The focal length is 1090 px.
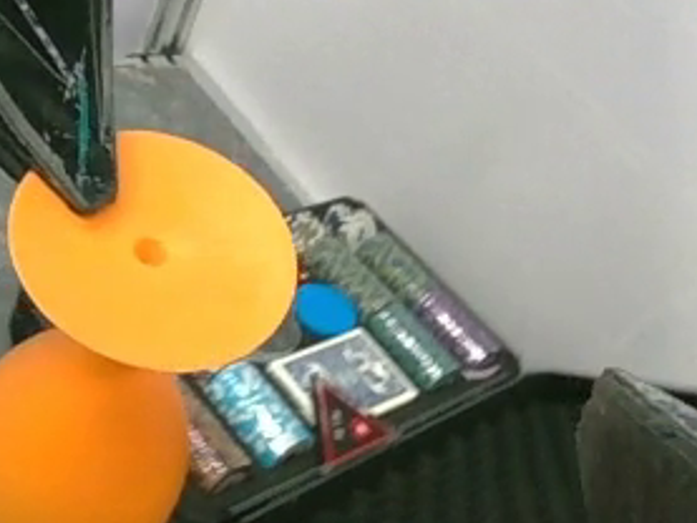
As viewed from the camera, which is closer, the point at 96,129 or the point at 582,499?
the point at 96,129

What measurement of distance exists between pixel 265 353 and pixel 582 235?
10.17 inches

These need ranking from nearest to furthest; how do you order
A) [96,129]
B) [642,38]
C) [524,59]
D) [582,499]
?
[96,129]
[582,499]
[642,38]
[524,59]

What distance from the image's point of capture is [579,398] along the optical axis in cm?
80.2

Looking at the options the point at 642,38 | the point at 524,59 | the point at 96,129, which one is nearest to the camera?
the point at 96,129

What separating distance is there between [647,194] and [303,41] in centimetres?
36.8

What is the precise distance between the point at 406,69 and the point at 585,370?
28.6 cm

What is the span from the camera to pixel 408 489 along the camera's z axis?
68.3 centimetres

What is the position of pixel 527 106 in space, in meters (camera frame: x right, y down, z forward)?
(0.133, -0.116, 0.829)

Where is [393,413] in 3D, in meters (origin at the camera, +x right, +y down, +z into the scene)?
(0.029, 0.102, 0.730)

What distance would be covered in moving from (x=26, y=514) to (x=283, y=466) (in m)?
0.332

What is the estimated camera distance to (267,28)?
1022 millimetres

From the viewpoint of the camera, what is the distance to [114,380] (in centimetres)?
32.2

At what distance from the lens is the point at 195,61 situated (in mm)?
1111

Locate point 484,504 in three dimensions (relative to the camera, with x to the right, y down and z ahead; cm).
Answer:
(8.0, 14.6, 65.6)

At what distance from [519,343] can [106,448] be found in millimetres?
575

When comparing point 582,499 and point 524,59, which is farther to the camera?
point 524,59

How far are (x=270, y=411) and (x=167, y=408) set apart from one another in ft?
1.088

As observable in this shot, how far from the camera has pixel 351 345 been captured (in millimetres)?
760

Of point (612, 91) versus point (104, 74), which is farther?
point (612, 91)

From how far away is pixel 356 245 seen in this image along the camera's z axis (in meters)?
0.858

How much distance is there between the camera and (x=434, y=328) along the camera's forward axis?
0.813 m

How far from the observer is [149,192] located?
0.287m
